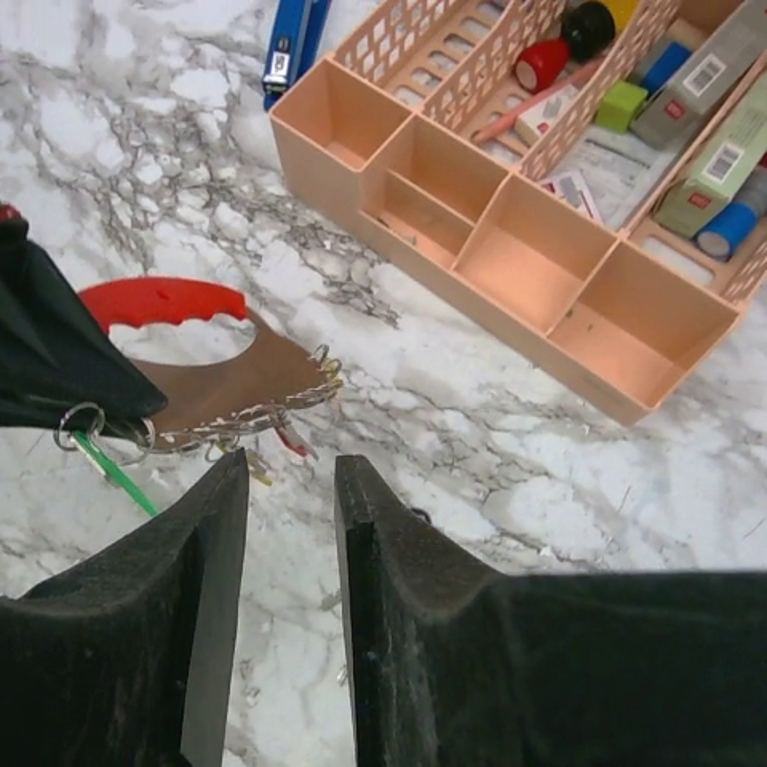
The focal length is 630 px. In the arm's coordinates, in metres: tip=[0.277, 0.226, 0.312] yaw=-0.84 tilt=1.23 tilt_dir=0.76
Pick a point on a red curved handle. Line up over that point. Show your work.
Red curved handle: at (133, 302)
Where the gripper would land: (344, 561)
Gap right in the image ≈ -0.080 m
Gap up in the image ≈ 0.095 m
Image right, in the arm's axes = (cos(yaw), sin(yaw)) = (cos(-0.84), sin(-0.84)) = (0.667, -0.745)
Image up, in the arm's axes = (-sin(yaw), cos(yaw)) = (0.745, 0.667)
Move = gap right * image right + gap up * image up = -0.080 * (0.667, -0.745) + 0.095 * (0.745, 0.667) = (0.017, 0.123) m
Target = tip + move = (0.277, 0.226) + (0.017, 0.123) = (0.294, 0.349) m
Length of the move = sqrt(0.017^2 + 0.123^2) = 0.124 m
Already lined up (within 0.02 m)? 0.124 >= 0.02, so no
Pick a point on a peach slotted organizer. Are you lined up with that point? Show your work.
Peach slotted organizer: at (374, 128)
Where the gripper would land: (344, 561)
Gap right in the image ≈ 0.033 m
Gap up in the image ≈ 0.310 m
Image right, in the arm's axes = (cos(yaw), sin(yaw)) = (cos(-0.84), sin(-0.84)) = (0.667, -0.745)
Image up, in the arm's axes = (-sin(yaw), cos(yaw)) = (0.745, 0.667)
Move = gap right * image right + gap up * image up = 0.033 * (0.667, -0.745) + 0.310 * (0.745, 0.667) = (0.253, 0.182) m
Target = tip + move = (0.277, 0.226) + (0.253, 0.182) = (0.530, 0.408) m
Length of the move = sqrt(0.253^2 + 0.182^2) = 0.312 m
Lined up (within 0.02 m)? 0.312 >= 0.02, so no
